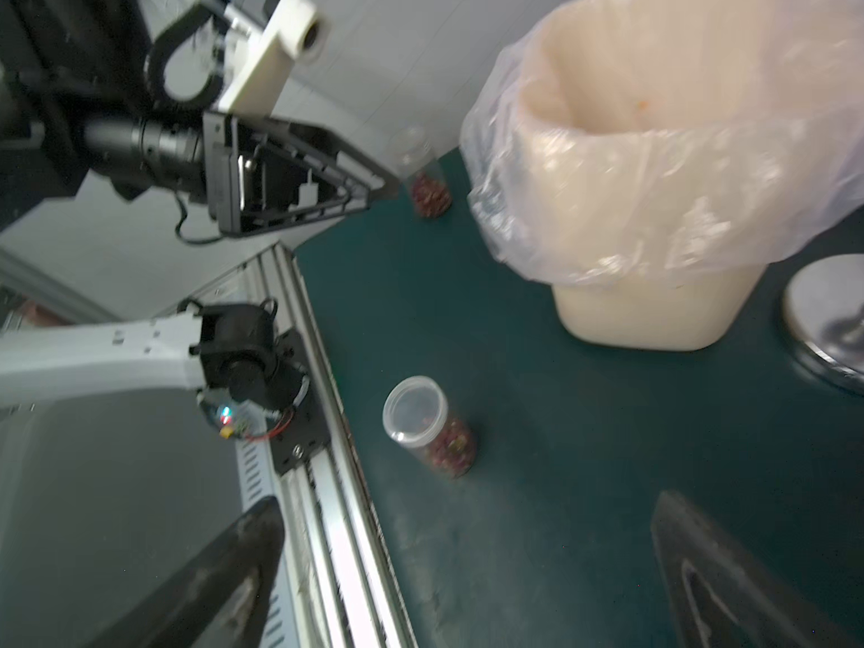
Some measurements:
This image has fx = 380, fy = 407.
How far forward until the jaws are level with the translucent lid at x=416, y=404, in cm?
About 20.7 centimetres, forward only.
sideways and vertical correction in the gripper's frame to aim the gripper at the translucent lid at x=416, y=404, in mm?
Move 47 millimetres left and 143 millimetres down.
